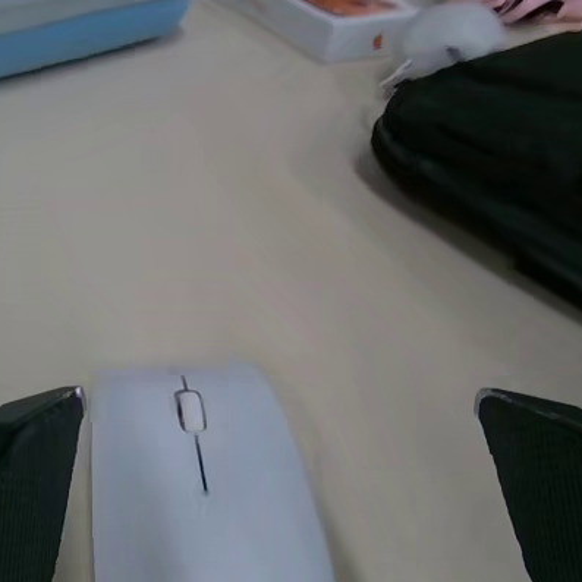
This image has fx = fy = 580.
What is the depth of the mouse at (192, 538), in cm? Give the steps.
Real size ≈ 5.6 cm
Edge pixels: (92, 545), (322, 530)
Size in pixels = sqrt((322 - 92)^2 + (545 - 530)^2) = 230 px
Distance = focal length * real size / size in pixels = 580 * 5.6 / 230 = 14.1 cm
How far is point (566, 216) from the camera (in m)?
0.228
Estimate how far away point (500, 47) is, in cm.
32.9
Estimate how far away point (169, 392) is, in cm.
17.2
